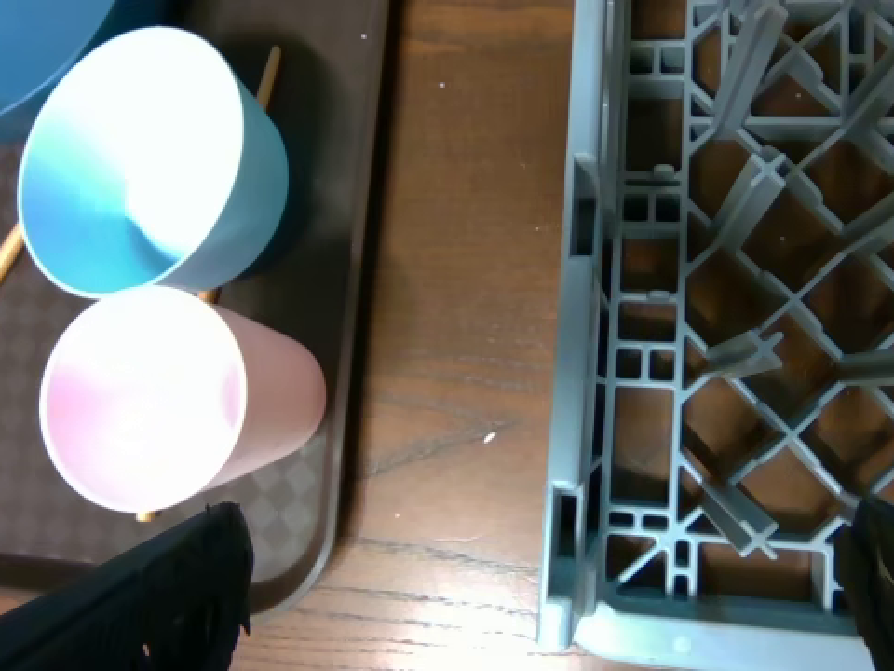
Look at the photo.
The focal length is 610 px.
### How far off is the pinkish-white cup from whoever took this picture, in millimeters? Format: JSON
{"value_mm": 254}

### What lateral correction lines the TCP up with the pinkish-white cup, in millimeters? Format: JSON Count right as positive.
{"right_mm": -150}

